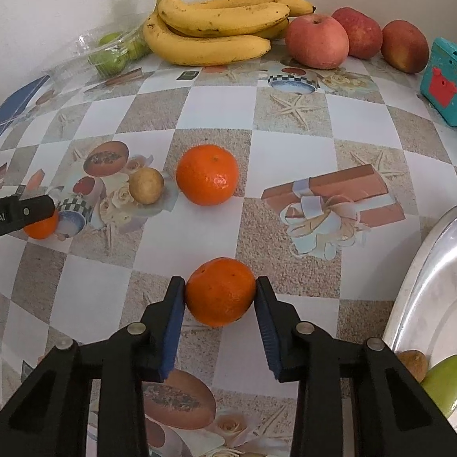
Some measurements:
The smooth orange mandarin @ (220,292): which way does the small brown round fruit @ (146,186) have to move to get there, right or left?
Answer: right
can you tell me if the small brown round fruit @ (146,186) is down or up from the smooth orange mandarin @ (220,292) in the picture?
Answer: up
Would the small brown round fruit @ (146,186) be too wide to fit between fingers spread 4 cm apart?
Answer: no
Does the smooth orange mandarin @ (220,292) have a width above 2.5 cm?
Answer: yes
From where the camera sits, is the smooth orange mandarin @ (220,292) farther or closer than the small brown round fruit @ (146,186)?
Answer: closer
